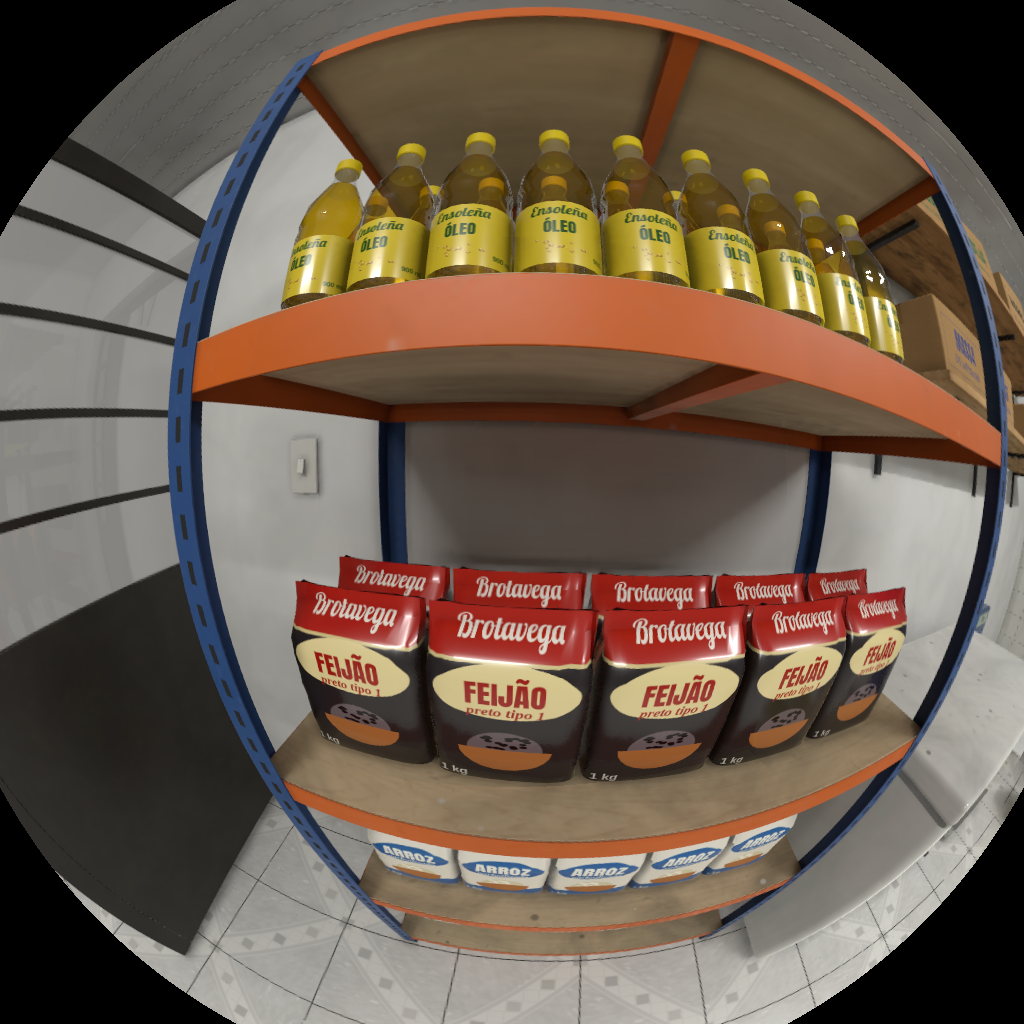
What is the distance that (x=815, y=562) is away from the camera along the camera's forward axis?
548 millimetres

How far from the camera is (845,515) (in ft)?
1.813

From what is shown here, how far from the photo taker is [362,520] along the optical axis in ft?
2.145

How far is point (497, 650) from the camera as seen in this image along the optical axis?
0.277 metres

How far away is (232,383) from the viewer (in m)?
0.240

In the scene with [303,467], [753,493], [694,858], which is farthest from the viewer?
[303,467]

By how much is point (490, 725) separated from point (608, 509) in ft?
1.407

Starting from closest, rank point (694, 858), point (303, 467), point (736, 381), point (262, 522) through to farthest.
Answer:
point (736, 381), point (694, 858), point (303, 467), point (262, 522)

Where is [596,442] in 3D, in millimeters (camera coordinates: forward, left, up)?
(588, -147, 121)

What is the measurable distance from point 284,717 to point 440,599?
39.29 inches

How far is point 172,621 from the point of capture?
0.596m

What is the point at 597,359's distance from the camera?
28.0 centimetres

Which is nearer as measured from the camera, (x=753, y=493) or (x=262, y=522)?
(x=753, y=493)

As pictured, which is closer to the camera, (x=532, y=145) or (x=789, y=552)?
(x=532, y=145)

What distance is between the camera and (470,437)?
1.991 feet

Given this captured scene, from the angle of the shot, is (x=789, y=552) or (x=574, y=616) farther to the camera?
(x=789, y=552)

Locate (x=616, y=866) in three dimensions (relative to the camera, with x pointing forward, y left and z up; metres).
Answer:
(0.327, -0.163, -0.553)

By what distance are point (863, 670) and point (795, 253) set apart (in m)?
0.462

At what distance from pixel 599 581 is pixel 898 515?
3.156 ft

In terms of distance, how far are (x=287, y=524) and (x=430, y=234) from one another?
0.678 m

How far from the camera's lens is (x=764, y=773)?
9.71 inches

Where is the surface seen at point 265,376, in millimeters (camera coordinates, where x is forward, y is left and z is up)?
(285, 258, 142)

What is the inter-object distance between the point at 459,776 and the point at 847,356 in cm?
49.1
